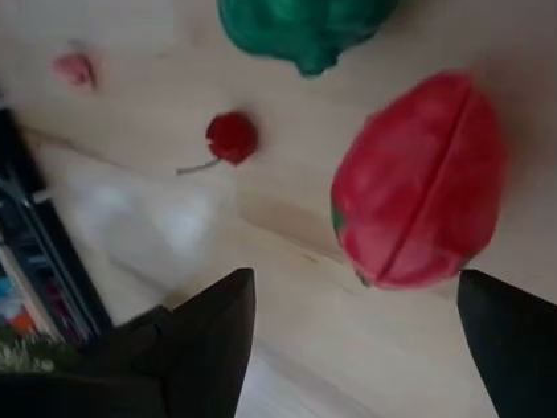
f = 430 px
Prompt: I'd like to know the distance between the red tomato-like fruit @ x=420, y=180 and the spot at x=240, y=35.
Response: Approximately 2.4 inches.

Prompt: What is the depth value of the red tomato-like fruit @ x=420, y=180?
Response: Approximately 3.9 inches.

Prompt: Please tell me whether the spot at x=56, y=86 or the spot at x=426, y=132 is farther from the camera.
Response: The spot at x=56, y=86.

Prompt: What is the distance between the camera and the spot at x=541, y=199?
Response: Approximately 4.7 inches.

